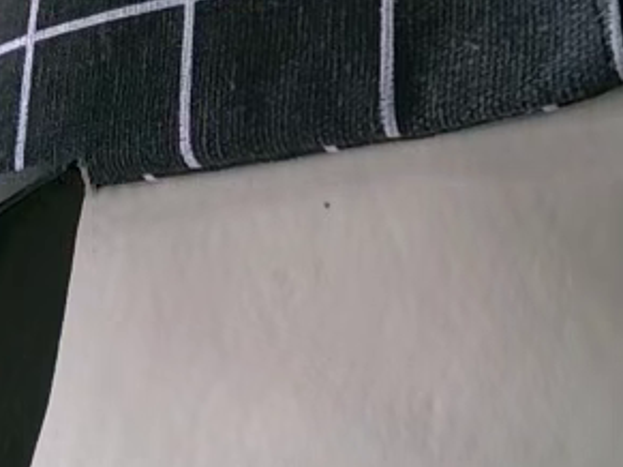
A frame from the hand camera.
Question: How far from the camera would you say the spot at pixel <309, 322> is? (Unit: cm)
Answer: about 12.6 cm

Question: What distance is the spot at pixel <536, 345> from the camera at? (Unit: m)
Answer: about 0.110 m

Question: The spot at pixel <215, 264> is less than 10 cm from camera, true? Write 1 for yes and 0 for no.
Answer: 0

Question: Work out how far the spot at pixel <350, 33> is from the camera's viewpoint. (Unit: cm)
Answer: about 12.4 cm

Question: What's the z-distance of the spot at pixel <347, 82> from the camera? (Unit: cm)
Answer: about 12.3 cm

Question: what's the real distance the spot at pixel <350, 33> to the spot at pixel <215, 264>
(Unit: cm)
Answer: about 4.2 cm

